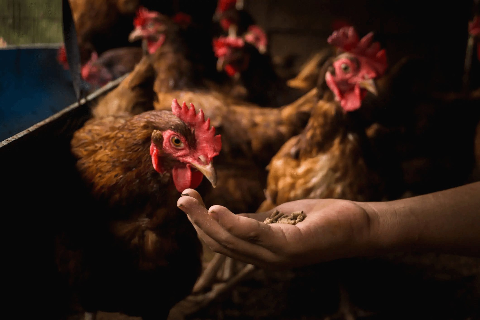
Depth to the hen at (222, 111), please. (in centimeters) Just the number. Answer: 71.4
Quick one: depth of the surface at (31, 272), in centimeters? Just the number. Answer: 44.2
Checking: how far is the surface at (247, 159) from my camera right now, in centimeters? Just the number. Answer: 68.8
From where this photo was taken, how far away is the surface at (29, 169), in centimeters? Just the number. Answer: 43.3
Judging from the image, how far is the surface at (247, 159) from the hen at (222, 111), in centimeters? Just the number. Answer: 7.6
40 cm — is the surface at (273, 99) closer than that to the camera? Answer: no
